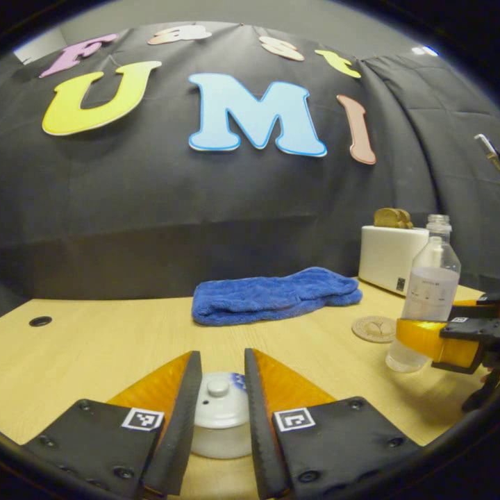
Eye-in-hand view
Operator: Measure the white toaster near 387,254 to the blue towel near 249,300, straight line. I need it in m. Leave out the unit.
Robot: 0.36
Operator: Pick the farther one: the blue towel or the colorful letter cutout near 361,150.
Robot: colorful letter cutout
